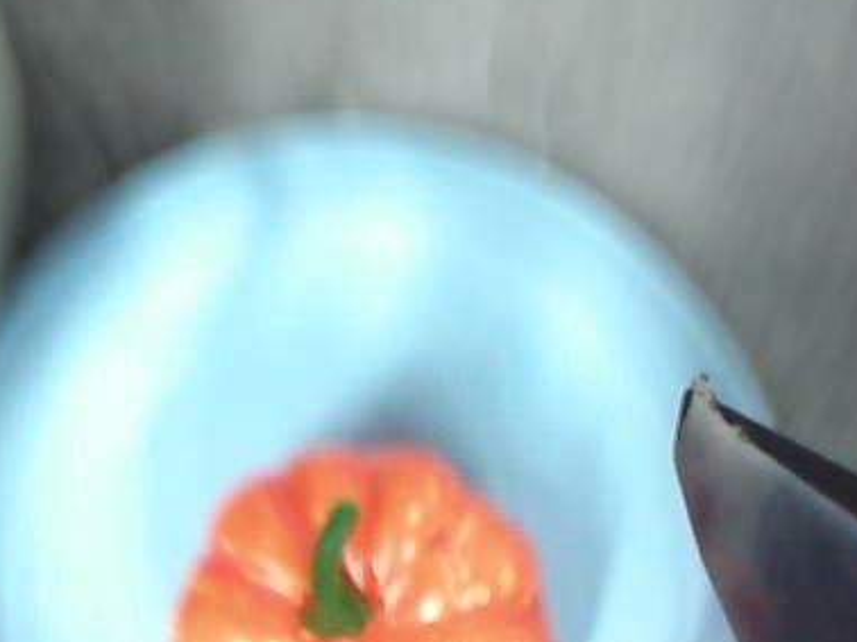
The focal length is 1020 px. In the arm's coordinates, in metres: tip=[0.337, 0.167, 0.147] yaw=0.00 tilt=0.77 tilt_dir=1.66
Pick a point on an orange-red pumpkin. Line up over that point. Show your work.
Orange-red pumpkin: at (361, 609)
Where the gripper would land: (349, 497)
Error right in the picture ≈ 0.003 m
Error up in the picture ≈ -0.021 m
Picture right, in the arm's axes = (cos(yaw), sin(yaw)) = (cos(0.00), sin(0.00)) = (1.000, 0.000)
Picture up, in the arm's axes = (-sin(yaw), cos(yaw)) = (0.000, 1.000)
Move = error right × picture right + error up × picture up = 0.003 × (1.000, 0.000) + (-0.021) × (0.000, 1.000) = (0.003, -0.021) m
New position = tip + move = (0.337, 0.167) + (0.003, -0.021) = (0.340, 0.146) m
Distance to move = √(0.003² + (-0.021)²) = 0.021 m
Lined up before the move (within 0.02 m)? 0.021 ≥ 0.02, so no
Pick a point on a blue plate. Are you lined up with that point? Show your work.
Blue plate: at (264, 291)
Where the gripper would land: (349, 497)
Error right in the picture ≈ -0.025 m
Error up in the picture ≈ 0.060 m
Picture right, in the arm's axes = (cos(yaw), sin(yaw)) = (cos(0.00), sin(0.00)) = (1.000, 0.000)
Picture up, in the arm's axes = (-sin(yaw), cos(yaw)) = (0.000, 1.000)
Move = error right × picture right + error up × picture up = -0.025 × (1.000, 0.000) + 0.060 × (0.000, 1.000) = (-0.025, 0.060) m
New position = tip + move = (0.337, 0.167) + (-0.025, 0.060) = (0.312, 0.227) m
Distance to move = √((-0.025)² + 0.060²) = 0.065 m
Lined up (within 0.02 m)? 0.065 ≥ 0.02, so no
